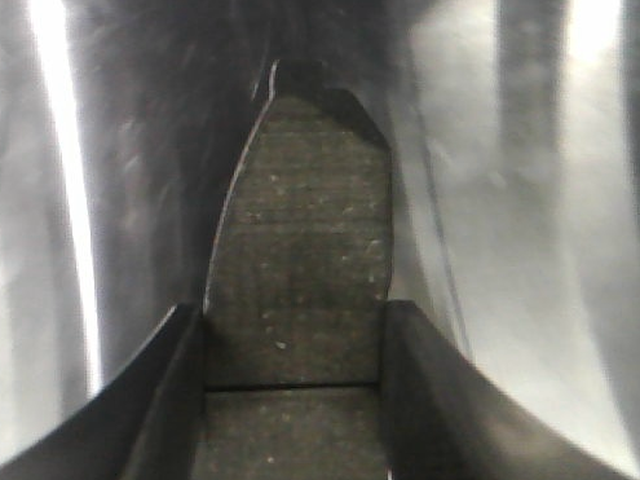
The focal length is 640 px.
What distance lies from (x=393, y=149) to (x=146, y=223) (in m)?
0.063

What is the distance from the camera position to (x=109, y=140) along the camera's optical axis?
145mm

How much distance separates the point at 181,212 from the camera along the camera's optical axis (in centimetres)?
14.9

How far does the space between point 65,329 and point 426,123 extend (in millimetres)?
110

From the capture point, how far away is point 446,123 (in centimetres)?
16.9

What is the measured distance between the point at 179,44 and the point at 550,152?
0.098m

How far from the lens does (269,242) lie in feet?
0.368

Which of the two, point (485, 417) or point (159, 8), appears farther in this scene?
point (159, 8)

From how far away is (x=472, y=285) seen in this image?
0.554 ft

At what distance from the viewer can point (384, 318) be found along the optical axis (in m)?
0.115

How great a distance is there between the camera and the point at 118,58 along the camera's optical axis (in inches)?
5.69

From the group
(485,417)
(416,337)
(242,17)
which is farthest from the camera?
(242,17)

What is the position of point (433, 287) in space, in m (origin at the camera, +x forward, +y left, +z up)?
(0.178, -0.031, -0.013)

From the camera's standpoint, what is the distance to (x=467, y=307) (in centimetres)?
16.5

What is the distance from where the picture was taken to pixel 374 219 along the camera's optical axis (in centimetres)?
11.4

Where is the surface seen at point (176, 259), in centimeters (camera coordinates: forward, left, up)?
(15.0, 3.4, -0.5)

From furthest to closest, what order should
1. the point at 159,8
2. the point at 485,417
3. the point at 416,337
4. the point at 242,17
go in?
the point at 242,17 → the point at 159,8 → the point at 416,337 → the point at 485,417

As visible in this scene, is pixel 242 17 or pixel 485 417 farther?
pixel 242 17

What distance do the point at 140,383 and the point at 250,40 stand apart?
10.1cm

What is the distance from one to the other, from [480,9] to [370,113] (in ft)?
0.118

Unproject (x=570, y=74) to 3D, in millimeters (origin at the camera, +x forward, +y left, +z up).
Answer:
(157, -61, 41)

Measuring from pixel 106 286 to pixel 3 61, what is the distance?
0.192 feet
